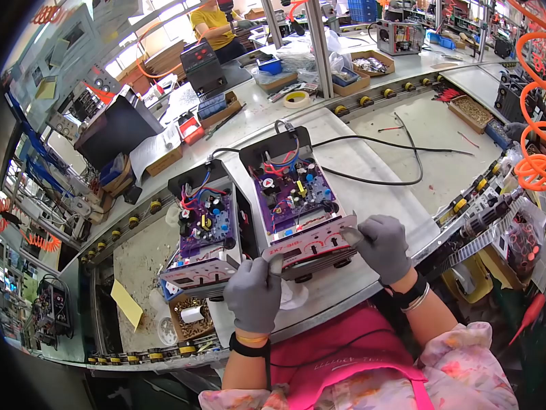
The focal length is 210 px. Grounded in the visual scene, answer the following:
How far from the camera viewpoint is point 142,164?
777 mm

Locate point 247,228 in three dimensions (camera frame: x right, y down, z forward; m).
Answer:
(-0.062, 0.057, 0.504)

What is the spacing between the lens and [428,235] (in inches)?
15.91

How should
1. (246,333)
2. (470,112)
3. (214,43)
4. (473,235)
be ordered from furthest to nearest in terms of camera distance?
(214,43), (470,112), (473,235), (246,333)

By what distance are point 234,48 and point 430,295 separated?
1999mm

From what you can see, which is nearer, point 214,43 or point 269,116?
point 269,116

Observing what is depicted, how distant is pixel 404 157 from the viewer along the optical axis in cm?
60.4

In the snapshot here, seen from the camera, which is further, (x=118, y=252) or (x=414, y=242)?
(x=118, y=252)

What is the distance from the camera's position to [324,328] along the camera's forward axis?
1.489 ft

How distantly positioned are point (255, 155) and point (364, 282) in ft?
1.165

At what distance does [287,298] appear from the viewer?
35.5 cm

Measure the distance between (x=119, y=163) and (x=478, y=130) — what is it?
5.474 feet

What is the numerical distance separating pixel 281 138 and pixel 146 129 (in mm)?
786

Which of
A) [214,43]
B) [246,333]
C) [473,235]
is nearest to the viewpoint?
[246,333]

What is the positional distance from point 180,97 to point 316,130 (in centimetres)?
111.9

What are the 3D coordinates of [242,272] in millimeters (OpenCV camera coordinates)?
(-45, 97, 290)

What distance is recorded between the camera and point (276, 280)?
0.291 metres

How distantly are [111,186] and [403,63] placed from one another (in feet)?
5.411

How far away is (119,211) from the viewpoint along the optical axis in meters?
0.789

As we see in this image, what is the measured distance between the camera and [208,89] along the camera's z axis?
1.080 meters

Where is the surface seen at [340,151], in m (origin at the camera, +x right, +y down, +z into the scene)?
(0.203, -0.162, 0.595)

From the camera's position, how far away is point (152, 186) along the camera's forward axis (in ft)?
2.568
